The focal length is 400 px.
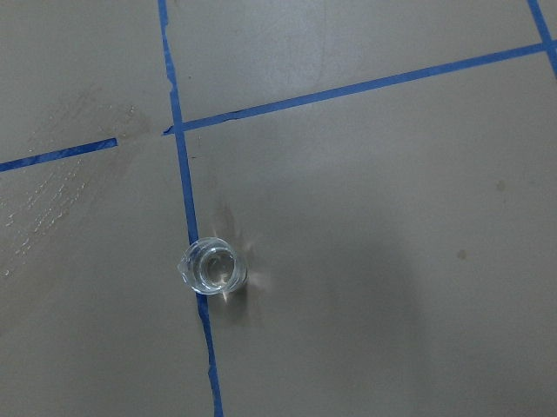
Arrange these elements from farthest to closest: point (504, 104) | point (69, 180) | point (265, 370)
point (69, 180)
point (504, 104)
point (265, 370)

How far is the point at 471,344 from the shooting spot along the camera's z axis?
369 mm

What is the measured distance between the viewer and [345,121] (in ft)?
1.390

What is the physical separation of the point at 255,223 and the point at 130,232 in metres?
0.133

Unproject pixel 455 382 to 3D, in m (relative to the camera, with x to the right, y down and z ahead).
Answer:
(0.159, 0.159, 0.363)

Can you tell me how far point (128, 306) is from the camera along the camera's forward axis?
1.334 ft

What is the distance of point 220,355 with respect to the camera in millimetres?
388

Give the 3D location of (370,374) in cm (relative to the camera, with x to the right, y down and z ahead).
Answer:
(8.4, 15.5, 37.2)

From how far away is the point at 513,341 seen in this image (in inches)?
14.39

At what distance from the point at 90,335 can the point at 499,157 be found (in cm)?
44.6

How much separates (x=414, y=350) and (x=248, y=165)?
0.797 ft

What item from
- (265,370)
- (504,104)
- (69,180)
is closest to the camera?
(265,370)

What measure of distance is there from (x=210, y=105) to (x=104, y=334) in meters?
0.262

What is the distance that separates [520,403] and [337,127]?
309 mm

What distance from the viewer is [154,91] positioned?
45.3 cm

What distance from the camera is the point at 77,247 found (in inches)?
16.71

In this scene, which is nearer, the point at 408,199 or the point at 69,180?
the point at 408,199

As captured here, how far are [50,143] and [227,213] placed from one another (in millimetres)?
221

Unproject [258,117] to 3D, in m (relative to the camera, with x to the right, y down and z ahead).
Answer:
(-0.022, -0.097, 0.434)

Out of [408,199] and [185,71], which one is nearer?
[408,199]

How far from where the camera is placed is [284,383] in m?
0.378

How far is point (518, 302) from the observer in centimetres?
37.2

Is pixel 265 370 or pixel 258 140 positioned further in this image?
pixel 258 140
